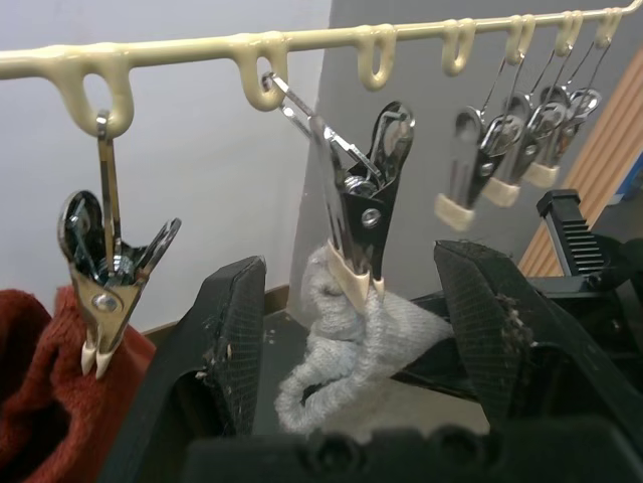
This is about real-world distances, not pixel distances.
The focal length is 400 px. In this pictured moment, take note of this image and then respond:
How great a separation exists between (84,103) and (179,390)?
71 millimetres

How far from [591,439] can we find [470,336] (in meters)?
0.038

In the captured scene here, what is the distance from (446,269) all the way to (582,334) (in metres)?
0.040

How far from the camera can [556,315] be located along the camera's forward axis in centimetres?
6.9

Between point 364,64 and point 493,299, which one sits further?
point 364,64

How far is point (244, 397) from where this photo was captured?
7.8 cm

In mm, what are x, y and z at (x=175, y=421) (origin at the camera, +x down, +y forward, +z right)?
(28, 62, -24)

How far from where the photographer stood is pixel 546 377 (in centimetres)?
6.7

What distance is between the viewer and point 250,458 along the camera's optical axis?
0.170 ft

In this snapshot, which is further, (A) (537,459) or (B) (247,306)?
(B) (247,306)

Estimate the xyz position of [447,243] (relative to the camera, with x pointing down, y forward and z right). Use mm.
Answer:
(0, 108, 33)

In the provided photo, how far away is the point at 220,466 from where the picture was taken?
0.051 m

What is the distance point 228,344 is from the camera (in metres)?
0.071

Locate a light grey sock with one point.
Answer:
(352,338)

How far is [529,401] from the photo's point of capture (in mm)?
69

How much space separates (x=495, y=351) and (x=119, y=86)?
10.1 cm

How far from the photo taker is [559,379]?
0.065 metres

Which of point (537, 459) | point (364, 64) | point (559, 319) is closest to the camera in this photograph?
point (537, 459)
